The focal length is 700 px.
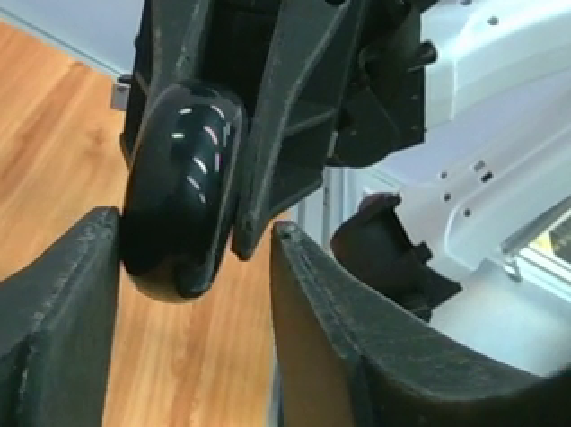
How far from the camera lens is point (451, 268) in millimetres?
512

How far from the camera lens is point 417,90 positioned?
13.95 inches

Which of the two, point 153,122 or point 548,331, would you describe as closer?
point 153,122

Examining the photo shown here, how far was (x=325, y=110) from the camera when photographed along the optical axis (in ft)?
0.723

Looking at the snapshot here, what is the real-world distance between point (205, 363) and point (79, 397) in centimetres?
44.2

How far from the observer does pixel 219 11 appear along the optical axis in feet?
0.720

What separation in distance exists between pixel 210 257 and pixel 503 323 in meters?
0.715

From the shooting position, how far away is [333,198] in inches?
30.65

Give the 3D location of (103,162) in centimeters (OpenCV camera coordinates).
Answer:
(-16.3, -4.6, 61.4)

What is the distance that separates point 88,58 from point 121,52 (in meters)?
0.039

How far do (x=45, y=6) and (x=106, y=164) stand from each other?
26.2 cm

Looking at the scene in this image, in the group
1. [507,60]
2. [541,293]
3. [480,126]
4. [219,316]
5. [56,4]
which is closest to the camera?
[507,60]

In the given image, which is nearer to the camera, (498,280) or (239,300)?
(239,300)

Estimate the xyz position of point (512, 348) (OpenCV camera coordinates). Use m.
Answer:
(0.231, 0.137, 0.777)

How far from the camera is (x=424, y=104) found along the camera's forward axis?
0.362 meters

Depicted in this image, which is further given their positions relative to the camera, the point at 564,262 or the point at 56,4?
the point at 564,262

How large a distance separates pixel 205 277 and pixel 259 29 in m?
0.105

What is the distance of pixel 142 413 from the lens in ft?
1.559

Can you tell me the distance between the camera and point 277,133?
17.2 cm

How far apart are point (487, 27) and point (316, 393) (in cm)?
31.7

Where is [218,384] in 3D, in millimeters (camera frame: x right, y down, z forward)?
(-51, 125, 528)

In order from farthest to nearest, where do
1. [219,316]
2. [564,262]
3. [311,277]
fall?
1. [564,262]
2. [219,316]
3. [311,277]

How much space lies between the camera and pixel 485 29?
0.364m
